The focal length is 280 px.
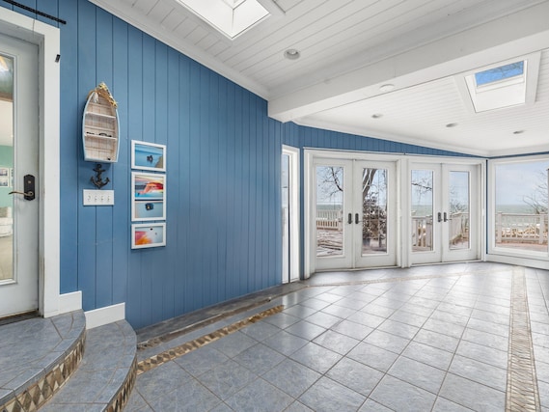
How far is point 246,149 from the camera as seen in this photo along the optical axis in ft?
11.4

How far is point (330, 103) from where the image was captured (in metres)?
3.25

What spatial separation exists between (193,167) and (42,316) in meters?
1.69

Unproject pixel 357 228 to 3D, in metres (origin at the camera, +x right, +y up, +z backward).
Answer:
(1.54, -0.41, -5.20)

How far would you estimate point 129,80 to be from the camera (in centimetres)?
237

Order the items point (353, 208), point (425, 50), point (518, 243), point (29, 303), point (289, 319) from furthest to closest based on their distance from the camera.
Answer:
1. point (518, 243)
2. point (353, 208)
3. point (289, 319)
4. point (425, 50)
5. point (29, 303)

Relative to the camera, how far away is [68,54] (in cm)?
204

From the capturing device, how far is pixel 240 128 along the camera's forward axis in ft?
11.1

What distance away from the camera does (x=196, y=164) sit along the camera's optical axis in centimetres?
287

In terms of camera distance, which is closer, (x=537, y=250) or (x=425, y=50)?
(x=425, y=50)

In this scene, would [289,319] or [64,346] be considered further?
[289,319]

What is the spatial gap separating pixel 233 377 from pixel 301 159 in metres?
3.29

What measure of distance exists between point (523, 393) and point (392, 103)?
10.4 feet

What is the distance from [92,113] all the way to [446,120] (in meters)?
4.62

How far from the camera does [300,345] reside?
234 cm

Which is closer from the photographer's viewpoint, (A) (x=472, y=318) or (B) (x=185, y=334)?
(B) (x=185, y=334)

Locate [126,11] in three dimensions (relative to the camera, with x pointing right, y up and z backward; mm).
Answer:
(-1215, 1602, -2263)

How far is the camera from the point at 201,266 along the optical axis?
9.71 feet

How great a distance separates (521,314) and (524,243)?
177 inches

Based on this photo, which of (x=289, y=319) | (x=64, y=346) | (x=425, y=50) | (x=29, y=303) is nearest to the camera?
(x=64, y=346)

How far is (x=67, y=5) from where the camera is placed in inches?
79.2

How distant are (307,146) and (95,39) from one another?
10.2ft

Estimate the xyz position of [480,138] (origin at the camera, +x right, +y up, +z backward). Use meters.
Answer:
(3.82, 1.25, -5.21)
